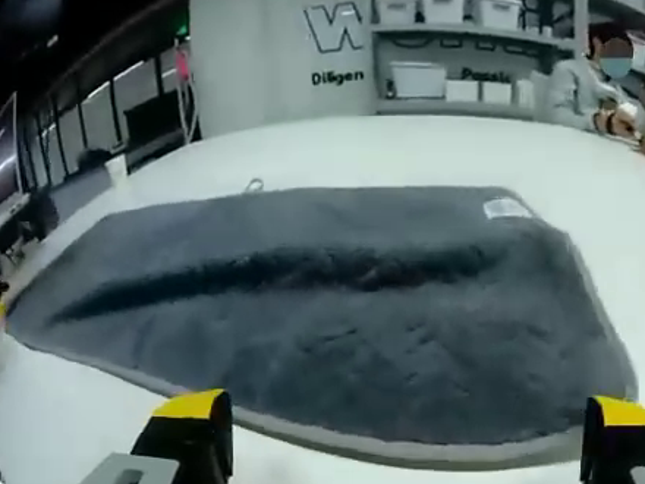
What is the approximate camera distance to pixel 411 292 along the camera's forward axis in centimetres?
20.7

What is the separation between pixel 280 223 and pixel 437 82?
7.160 ft

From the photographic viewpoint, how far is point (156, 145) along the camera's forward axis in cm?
238.1

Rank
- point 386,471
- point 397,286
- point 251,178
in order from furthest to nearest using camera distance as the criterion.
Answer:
point 251,178
point 397,286
point 386,471

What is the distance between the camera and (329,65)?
95.03 inches

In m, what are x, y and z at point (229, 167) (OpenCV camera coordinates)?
(-0.205, -0.157, 0.635)

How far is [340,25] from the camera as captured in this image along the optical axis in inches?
87.00

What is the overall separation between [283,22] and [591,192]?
280.4 cm

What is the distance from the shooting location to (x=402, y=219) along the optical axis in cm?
29.5

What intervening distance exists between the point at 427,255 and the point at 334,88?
8.735ft

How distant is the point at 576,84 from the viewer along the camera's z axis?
865 mm

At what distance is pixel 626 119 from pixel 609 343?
3.350ft

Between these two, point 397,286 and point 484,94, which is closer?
point 397,286

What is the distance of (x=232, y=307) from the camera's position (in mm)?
229

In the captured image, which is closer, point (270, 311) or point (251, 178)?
point (270, 311)

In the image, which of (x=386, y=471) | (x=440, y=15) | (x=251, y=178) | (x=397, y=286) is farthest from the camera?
(x=440, y=15)

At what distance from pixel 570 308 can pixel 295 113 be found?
2.835 meters

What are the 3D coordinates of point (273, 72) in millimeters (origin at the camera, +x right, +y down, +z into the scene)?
(-514, -1491, 2467)

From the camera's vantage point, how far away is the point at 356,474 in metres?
0.111

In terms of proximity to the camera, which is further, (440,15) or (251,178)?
(440,15)

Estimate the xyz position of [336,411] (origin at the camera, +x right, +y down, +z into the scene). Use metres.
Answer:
(0.003, 0.084, 0.140)

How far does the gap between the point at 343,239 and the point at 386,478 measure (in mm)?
182

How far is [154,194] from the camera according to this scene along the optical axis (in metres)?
0.589
